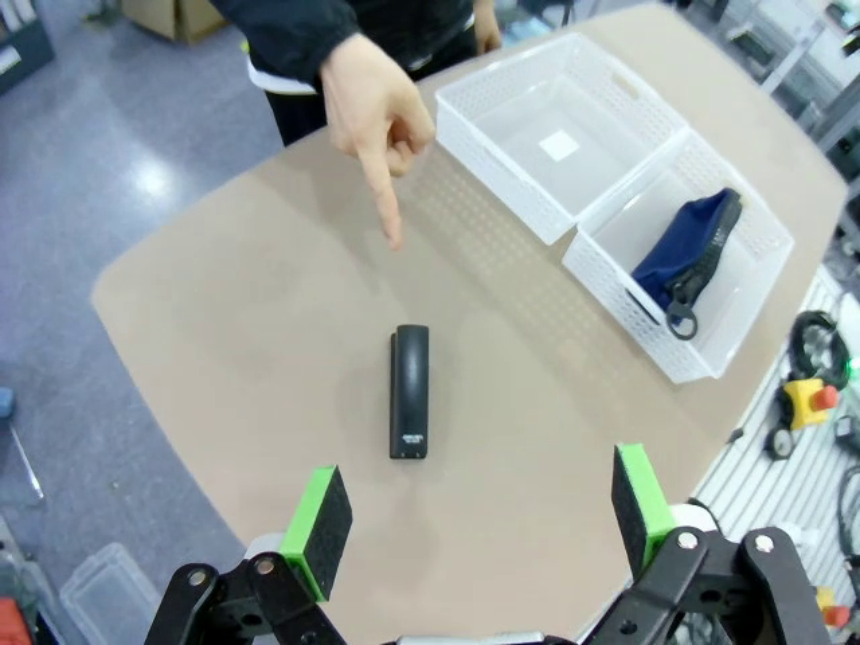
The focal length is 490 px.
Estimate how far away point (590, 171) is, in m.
0.590
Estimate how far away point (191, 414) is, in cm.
41.4
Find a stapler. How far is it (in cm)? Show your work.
Location: (410, 390)
Edge pixels: (409, 324), (409, 458)
Apparent size = 458 - 324 = 134 px
Actual size ≈ 11.5 cm
Distance = focal length · actual size / apparent size = 490 · 11.5 / 134 = 42.1 cm
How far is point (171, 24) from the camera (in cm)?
164.6
